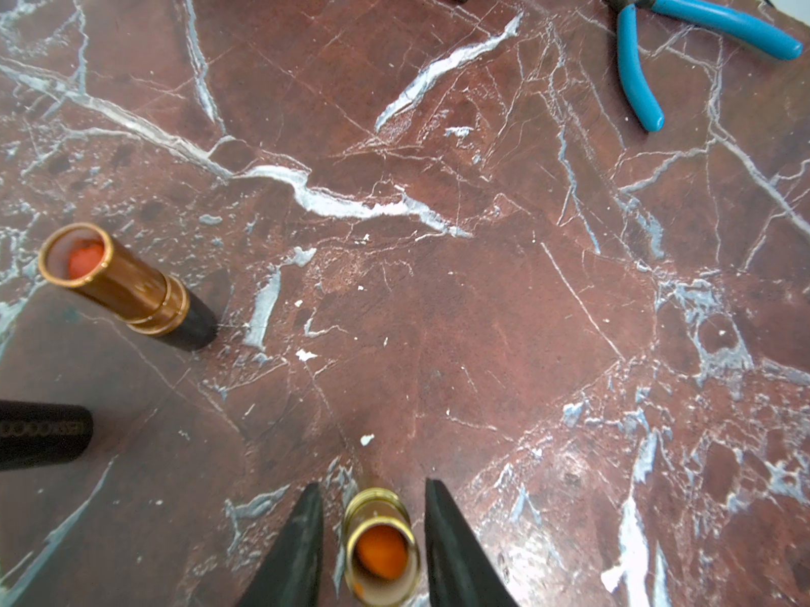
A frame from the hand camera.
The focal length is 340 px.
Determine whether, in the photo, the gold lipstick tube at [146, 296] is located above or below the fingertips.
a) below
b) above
b) above
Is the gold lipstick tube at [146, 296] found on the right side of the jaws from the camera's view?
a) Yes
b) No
b) No
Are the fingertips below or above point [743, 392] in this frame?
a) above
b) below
b) below
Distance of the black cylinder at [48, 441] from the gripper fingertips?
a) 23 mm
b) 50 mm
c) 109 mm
c) 109 mm
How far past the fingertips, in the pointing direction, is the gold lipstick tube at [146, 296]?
28 mm.
